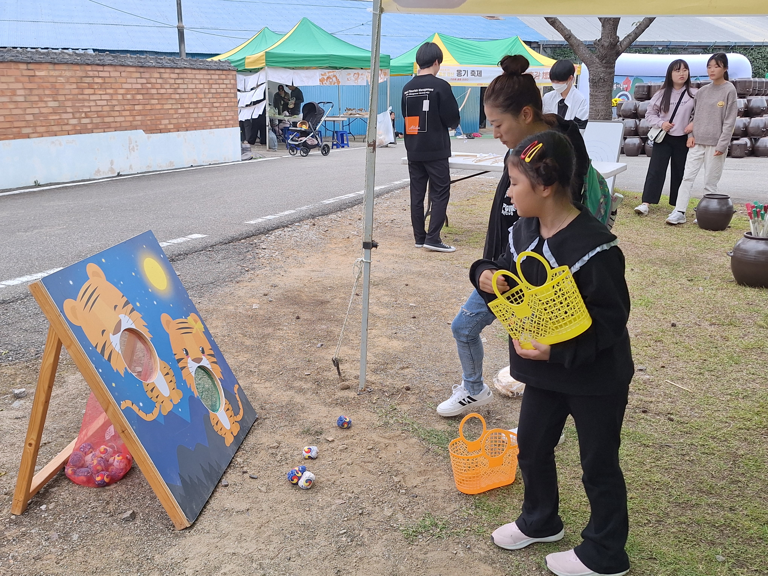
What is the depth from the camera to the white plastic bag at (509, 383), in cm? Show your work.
Edge pixels: (499, 371), (520, 395)
Actual size across the view ≈ 19.4 cm
Size in pixels = √((520 - 499)² + (395 - 371)²) = 32 px
Focal length ≈ 620 px
Distance from the camera = focal length · actual size / size in pixels = 620 · 19.4 / 32 = 375.9 cm
